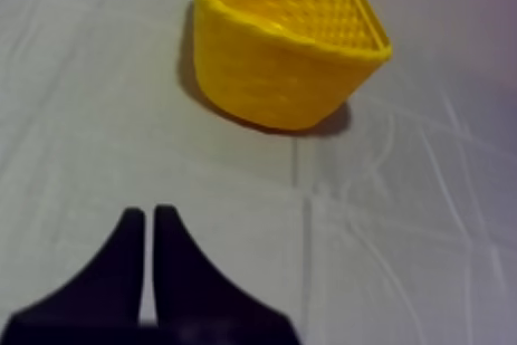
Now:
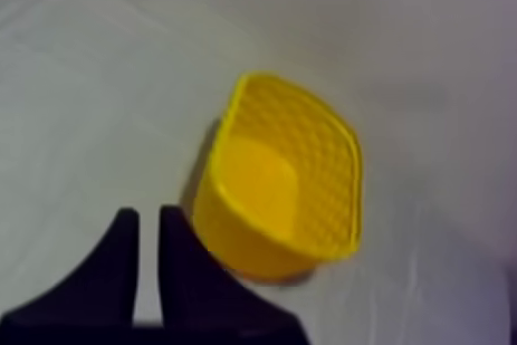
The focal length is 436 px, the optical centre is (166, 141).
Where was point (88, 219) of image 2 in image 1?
[77, 107]
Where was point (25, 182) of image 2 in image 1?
out of view
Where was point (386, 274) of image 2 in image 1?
[426, 115]
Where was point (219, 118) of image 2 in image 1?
[194, 0]
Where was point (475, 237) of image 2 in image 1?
[495, 78]
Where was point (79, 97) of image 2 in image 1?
[39, 6]
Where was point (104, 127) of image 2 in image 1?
[72, 25]
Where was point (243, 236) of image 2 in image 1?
[262, 58]
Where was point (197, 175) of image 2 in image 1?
[188, 48]
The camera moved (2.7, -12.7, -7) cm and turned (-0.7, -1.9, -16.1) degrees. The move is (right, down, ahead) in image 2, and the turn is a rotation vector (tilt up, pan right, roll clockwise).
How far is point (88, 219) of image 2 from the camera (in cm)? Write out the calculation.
In image 1: (77, 107)
Lens distortion: small
With the camera's turn undone = (77, 107) rotated by (0.7, 1.9, 16.1) degrees = (105, 81)
Parallax in y = 81 − 219 = -138 px
Pixels from centre = 81 − 141 = -60 px
Depth = (focal length × move down − pixels from centre × move ahead) / parallax = (436 × (-12.7) − (-60) × (-7)) / (-138) = (-5537.2 − 420) / (-138) = -5957.2 / (-138) = 43.2 cm
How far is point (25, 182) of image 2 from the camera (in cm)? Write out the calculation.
In image 1: out of view, so can't triangulate
Estimated depth ≈ 41.9 cm
